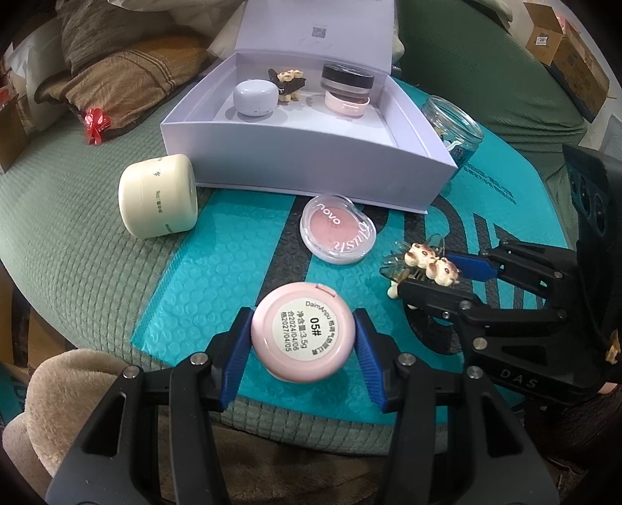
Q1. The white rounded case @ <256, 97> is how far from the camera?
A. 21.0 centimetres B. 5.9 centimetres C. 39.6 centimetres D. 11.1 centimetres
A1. A

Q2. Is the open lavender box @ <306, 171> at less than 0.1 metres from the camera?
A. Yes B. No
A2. B

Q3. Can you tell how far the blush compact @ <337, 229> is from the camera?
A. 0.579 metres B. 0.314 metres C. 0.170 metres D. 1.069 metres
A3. C

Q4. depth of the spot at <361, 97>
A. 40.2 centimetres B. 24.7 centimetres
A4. B

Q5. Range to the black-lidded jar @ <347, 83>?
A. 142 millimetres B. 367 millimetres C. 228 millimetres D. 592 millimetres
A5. C

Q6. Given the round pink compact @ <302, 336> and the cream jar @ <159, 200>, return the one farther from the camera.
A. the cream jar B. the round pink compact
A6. A

